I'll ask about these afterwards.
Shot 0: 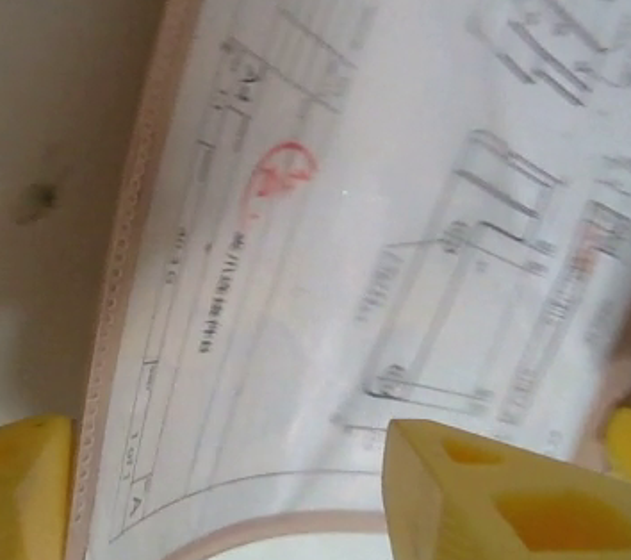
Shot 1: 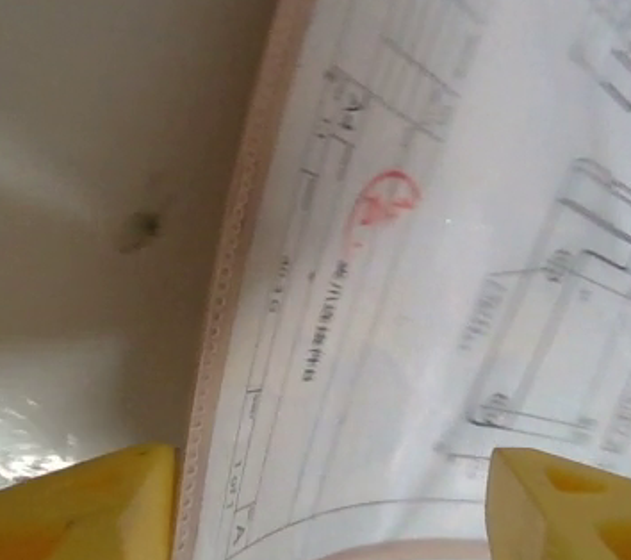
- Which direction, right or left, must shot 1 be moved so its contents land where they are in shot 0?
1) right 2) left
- 2
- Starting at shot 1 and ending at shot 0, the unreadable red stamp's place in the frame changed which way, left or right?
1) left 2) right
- 1
